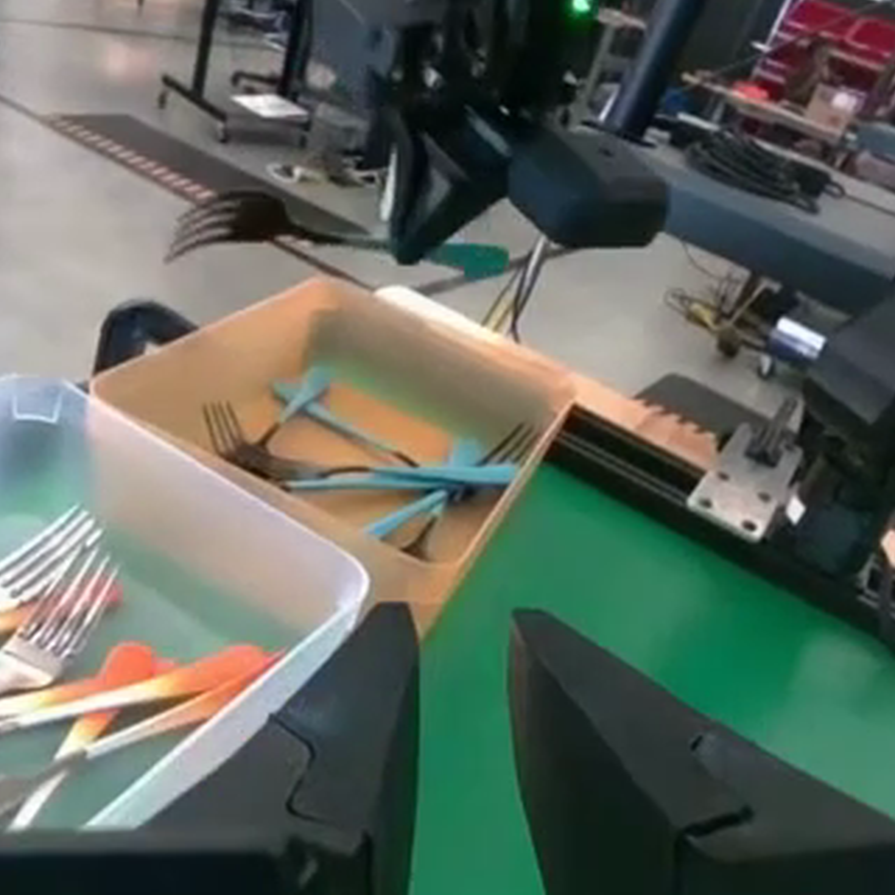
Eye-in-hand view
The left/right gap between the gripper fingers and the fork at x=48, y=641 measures 14 cm to the left.
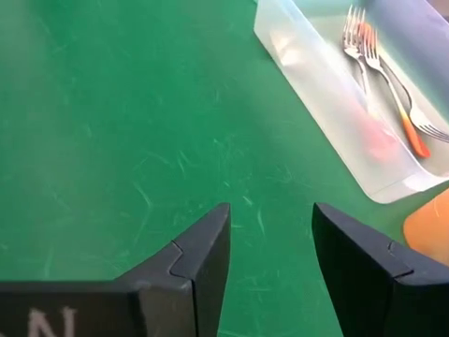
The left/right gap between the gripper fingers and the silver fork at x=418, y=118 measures 17 cm to the right.
